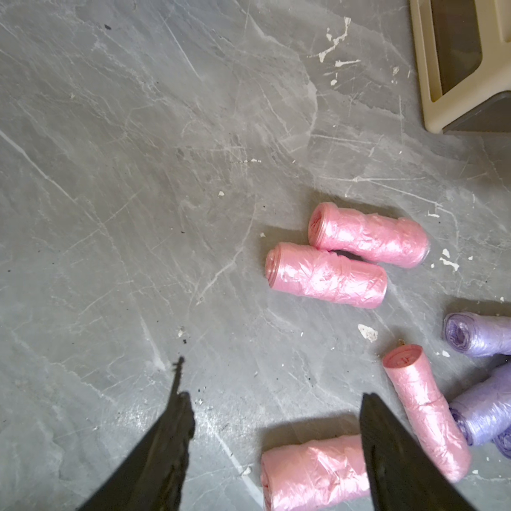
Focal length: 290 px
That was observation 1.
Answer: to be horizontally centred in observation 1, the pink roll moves left.
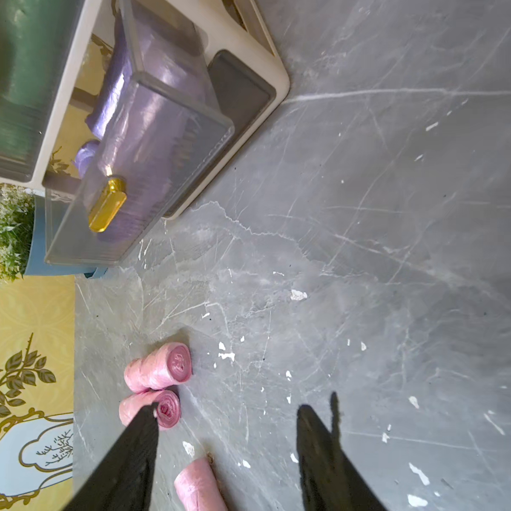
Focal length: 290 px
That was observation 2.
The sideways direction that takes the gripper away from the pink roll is right.
